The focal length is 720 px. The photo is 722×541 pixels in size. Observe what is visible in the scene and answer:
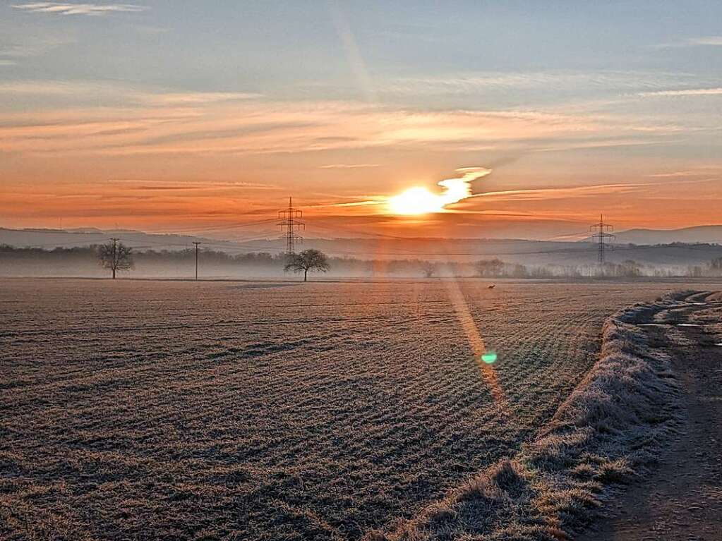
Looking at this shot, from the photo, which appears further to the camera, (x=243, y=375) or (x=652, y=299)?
(x=652, y=299)

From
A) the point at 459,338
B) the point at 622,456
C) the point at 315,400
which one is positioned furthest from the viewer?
the point at 459,338

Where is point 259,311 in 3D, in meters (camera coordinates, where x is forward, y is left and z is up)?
(54.72, 7.78, -3.13)

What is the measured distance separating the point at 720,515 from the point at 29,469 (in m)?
12.0

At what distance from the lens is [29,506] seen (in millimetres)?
11469

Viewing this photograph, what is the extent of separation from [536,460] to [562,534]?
3.60 m

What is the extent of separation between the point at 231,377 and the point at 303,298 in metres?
49.3

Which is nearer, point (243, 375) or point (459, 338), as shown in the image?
point (243, 375)

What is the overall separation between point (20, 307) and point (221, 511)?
1928 inches

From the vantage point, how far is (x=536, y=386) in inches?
898

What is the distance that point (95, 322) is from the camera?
4294cm

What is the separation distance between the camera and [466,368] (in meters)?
26.4

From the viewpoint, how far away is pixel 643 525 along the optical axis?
34.4ft

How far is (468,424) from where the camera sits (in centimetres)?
1725

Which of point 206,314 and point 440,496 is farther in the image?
point 206,314

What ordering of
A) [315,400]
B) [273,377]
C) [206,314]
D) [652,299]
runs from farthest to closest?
[652,299], [206,314], [273,377], [315,400]

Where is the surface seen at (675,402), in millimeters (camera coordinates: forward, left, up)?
(19953, -8762, -3682)

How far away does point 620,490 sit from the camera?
12.1 meters

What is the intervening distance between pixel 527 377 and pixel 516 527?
14651 millimetres

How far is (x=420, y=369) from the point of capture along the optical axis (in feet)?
86.2

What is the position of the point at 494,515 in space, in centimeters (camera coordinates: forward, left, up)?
(1081, -202, -370)

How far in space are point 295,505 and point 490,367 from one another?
16.3 m

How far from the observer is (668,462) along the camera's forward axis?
546 inches
